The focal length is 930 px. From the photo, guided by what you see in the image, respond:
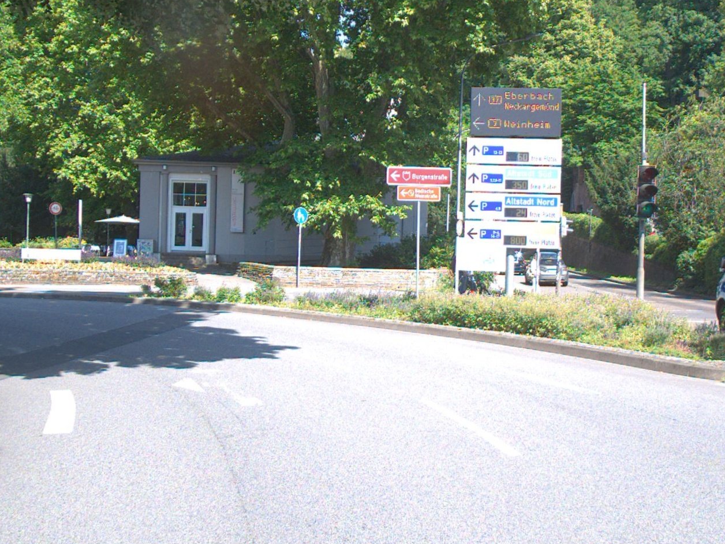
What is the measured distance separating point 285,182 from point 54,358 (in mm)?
27660

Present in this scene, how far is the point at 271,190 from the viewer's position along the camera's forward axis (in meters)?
41.3

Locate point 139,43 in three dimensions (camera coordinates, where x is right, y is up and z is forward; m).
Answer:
(-4.14, 4.04, 17.30)

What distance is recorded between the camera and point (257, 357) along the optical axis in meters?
14.6

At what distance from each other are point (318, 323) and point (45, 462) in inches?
548

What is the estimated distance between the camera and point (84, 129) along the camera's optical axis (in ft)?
228

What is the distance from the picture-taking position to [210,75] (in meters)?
47.2

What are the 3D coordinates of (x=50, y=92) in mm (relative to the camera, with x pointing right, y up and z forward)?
(-22166, 12202, 66374)

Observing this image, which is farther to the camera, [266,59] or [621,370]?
[266,59]

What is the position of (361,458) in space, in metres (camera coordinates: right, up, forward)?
(-0.01, -1.39, 7.33)

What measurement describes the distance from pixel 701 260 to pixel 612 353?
2783 centimetres

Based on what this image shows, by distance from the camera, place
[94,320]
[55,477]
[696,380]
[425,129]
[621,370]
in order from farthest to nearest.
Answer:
[425,129] > [94,320] > [621,370] > [696,380] > [55,477]

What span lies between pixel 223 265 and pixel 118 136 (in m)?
25.6

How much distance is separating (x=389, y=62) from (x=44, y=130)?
37.2 meters

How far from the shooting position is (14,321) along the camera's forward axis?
21237mm

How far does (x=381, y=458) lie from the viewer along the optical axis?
7229mm

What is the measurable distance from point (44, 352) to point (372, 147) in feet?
85.8

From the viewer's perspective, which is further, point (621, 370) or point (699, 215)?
point (699, 215)

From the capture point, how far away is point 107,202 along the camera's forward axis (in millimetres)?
78557

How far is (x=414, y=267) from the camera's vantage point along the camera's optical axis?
43008 mm

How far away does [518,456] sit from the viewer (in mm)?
7326

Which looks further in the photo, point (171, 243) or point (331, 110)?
point (171, 243)

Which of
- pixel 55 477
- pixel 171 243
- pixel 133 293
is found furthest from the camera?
pixel 171 243
